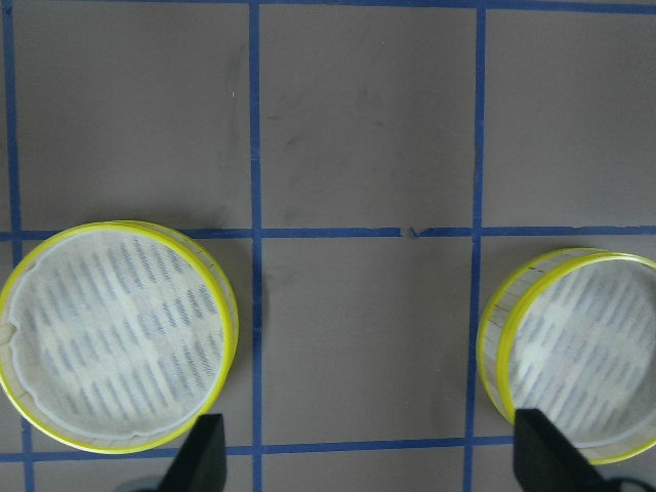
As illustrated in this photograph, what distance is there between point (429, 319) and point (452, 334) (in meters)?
0.032

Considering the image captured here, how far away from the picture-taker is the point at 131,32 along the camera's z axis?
18.69 inches

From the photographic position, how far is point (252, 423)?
51.9 cm

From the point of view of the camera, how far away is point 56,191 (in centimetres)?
48.2

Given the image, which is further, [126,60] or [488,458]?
[488,458]

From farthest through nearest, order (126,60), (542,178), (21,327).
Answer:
(542,178), (126,60), (21,327)

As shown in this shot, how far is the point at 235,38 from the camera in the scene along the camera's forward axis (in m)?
0.482

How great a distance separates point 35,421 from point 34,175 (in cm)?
24.0

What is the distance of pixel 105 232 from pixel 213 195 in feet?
0.360

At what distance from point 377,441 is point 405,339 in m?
0.120

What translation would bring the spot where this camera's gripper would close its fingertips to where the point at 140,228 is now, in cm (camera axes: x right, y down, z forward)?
(-18.8, -7.4, 27.5)

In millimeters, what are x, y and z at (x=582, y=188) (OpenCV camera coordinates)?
(274, -61, 522)

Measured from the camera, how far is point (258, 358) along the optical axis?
0.513 metres

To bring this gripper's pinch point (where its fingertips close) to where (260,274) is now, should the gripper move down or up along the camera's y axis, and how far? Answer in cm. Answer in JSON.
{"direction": "up", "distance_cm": 2.7}

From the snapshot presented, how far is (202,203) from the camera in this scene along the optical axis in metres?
0.494

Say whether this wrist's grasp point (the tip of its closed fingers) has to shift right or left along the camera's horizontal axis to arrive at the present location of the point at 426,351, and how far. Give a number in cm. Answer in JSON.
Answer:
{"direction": "right", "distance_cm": 9.2}

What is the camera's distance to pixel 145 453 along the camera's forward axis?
51.3 centimetres

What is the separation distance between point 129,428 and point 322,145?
35.0 cm

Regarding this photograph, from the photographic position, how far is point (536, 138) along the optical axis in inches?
20.19

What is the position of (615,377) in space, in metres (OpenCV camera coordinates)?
(0.311, 0.149, 0.522)

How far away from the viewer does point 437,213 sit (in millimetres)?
513

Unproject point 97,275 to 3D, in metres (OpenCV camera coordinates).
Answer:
(-0.232, 0.032, 0.465)

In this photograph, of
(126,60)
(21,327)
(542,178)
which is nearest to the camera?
(21,327)

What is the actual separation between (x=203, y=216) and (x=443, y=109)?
0.277 m

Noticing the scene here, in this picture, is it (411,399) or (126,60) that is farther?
(411,399)

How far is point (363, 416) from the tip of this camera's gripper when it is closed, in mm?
393

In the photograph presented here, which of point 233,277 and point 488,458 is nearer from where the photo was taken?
point 233,277
